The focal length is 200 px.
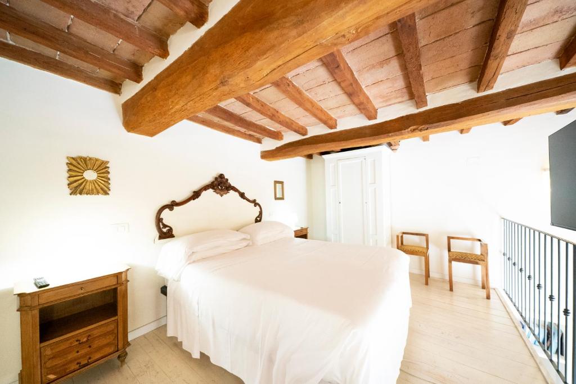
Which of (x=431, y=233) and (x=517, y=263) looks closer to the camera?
(x=517, y=263)

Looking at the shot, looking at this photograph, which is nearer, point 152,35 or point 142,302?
point 152,35

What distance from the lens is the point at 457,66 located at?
165 centimetres

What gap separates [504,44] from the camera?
128cm

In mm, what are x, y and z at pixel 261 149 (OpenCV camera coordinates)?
(-469, -751, 3539)

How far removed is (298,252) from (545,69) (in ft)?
8.70

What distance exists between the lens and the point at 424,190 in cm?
349

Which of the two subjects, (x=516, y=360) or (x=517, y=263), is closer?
(x=516, y=360)

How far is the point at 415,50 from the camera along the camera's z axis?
1395mm

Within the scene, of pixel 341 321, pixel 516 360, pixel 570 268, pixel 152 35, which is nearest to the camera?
pixel 341 321

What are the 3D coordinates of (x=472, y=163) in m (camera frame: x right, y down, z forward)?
(2.87, -0.44, 3.13)

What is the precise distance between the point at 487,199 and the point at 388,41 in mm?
3077

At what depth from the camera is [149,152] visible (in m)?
2.19

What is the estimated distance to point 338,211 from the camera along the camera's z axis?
396 centimetres

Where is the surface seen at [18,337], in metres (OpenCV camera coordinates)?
(-1.99, 1.07, 1.49)

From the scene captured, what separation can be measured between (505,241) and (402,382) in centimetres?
275

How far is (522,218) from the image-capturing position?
2828mm

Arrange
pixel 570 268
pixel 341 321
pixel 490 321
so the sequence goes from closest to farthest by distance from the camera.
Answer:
pixel 341 321, pixel 490 321, pixel 570 268

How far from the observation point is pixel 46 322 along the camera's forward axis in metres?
1.54

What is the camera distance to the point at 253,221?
11.0 feet

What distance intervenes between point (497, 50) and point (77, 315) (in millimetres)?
3674

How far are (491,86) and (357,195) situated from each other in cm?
227

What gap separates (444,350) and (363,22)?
253 cm
